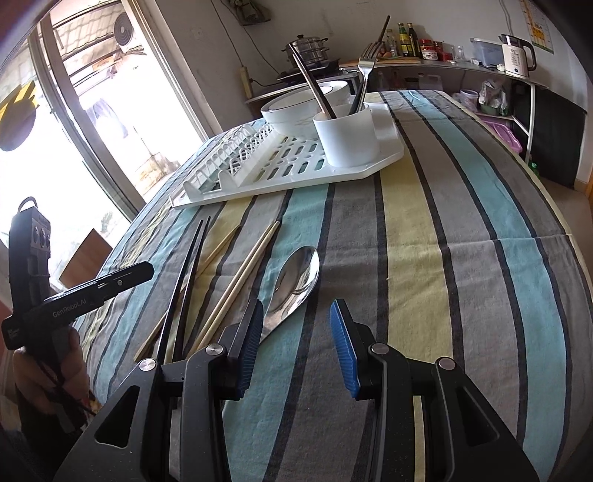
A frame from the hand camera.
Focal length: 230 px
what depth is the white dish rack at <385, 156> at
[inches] approx. 8.8in
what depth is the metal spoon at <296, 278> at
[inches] approx. 6.7in
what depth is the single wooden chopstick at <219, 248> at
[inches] approx. 9.5in
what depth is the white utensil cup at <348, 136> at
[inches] approx. 8.4in
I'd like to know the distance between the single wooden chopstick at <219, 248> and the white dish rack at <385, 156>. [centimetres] approx. 21.0cm
